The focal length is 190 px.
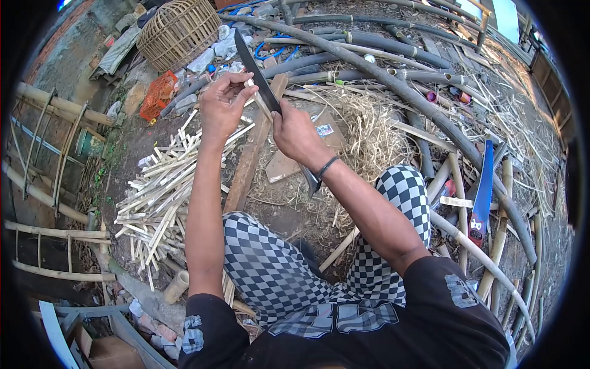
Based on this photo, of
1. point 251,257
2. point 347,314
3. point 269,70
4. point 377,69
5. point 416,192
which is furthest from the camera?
point 269,70

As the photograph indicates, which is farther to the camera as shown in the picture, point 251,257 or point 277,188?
point 277,188

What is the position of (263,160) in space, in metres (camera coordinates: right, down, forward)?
(-0.126, -0.093, 0.820)

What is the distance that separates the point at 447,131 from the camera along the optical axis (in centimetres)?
57.7

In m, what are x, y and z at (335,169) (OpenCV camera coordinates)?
(0.067, -0.020, 0.289)

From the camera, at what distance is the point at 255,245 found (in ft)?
1.22

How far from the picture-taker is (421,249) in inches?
10.06

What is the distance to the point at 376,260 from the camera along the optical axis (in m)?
0.36

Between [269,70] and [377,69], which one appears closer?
[377,69]

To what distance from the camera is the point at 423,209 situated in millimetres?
311

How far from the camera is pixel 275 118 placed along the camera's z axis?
337 mm

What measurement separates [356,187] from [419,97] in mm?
664

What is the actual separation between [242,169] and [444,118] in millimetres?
902

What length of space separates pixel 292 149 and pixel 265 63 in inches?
41.03

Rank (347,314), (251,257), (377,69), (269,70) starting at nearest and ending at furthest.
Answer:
1. (347,314)
2. (251,257)
3. (377,69)
4. (269,70)

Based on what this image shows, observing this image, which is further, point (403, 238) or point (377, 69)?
point (377, 69)

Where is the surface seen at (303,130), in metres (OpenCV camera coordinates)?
(0.018, -0.083, 0.299)

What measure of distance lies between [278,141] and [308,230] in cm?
47.4

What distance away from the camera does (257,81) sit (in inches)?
13.52

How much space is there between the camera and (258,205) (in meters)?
0.78

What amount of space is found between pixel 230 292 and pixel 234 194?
0.42 m

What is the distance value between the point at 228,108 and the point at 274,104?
3.77 inches

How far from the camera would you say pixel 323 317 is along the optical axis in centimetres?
28.4
